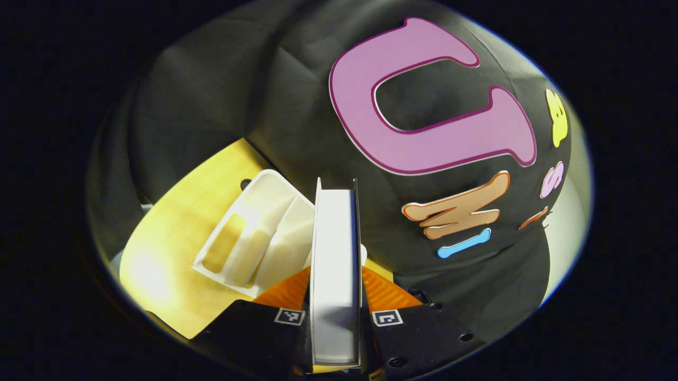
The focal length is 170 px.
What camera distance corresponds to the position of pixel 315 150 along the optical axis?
1.172 feet

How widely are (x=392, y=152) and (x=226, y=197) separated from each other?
0.389m

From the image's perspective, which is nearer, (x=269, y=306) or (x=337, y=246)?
(x=269, y=306)

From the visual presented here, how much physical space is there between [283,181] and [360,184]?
0.181 meters

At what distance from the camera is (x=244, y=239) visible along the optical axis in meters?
0.364

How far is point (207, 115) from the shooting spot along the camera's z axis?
0.276 meters

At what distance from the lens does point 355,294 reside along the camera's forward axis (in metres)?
0.094

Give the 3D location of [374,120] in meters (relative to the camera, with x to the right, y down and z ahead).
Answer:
(0.056, -0.132, 0.242)

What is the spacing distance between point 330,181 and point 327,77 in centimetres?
26.8

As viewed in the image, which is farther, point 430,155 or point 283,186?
point 283,186

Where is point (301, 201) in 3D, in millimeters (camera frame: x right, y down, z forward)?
(-76, 17, 336)

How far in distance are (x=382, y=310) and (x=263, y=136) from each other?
1.438 ft

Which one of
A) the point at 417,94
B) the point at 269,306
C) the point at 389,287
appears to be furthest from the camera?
the point at 417,94

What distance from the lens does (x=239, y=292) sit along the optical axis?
28.7 cm

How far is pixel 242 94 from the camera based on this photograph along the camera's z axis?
0.854 feet

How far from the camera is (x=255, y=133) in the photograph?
37.3 cm

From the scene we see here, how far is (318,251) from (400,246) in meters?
0.587

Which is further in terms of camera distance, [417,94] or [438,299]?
[438,299]

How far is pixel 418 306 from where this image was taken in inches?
2.59

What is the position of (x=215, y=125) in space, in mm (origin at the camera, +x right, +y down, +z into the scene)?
(-319, -202, 319)

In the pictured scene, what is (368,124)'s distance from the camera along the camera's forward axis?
9.76 inches

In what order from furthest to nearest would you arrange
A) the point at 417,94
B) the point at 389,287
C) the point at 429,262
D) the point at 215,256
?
the point at 429,262 > the point at 215,256 > the point at 417,94 > the point at 389,287

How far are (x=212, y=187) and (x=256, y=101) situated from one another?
0.253 metres
